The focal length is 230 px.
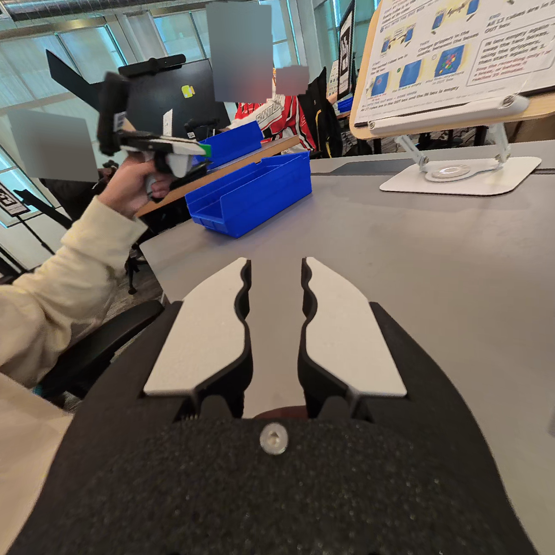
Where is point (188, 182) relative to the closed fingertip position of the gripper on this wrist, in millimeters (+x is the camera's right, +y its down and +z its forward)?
(-318, -329, 689)

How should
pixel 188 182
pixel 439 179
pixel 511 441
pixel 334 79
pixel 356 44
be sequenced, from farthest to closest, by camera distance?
pixel 356 44 > pixel 334 79 > pixel 188 182 > pixel 439 179 > pixel 511 441

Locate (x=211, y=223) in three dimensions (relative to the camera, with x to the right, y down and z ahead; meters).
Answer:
(-0.158, -0.131, 0.558)

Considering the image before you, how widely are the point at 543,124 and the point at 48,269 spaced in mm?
1984

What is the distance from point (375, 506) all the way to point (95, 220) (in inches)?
20.31

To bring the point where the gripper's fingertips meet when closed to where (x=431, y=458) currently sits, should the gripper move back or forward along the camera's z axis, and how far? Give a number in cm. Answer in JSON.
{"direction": "back", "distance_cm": 9.4}

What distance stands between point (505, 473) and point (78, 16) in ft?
17.492

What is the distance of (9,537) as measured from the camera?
0.176 metres

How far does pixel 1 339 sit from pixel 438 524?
49.0cm

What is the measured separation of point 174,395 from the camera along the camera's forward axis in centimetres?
6.1

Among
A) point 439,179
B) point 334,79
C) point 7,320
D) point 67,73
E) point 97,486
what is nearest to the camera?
point 97,486

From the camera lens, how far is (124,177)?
420 millimetres

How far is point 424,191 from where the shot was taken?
1.464ft

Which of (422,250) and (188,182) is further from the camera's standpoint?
(188,182)

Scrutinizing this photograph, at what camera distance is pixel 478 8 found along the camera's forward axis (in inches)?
12.25

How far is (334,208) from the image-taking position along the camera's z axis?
51.7 cm

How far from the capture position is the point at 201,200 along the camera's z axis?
0.652 metres

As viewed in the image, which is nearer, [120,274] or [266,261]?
[266,261]

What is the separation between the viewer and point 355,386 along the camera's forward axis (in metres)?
0.063

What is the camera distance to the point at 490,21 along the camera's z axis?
0.994 feet

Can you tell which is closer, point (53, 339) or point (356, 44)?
point (53, 339)

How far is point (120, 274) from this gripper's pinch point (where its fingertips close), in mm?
443

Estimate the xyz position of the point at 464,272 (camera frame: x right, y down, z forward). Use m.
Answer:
(0.213, -0.006, 0.266)

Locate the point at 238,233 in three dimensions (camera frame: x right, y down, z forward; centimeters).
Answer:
(-9.0, -10.0, 53.7)

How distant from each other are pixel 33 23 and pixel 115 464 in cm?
521.8

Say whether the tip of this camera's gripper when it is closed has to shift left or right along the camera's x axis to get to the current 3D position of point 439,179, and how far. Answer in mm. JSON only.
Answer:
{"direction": "right", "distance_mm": 320}

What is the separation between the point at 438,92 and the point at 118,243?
0.588 m
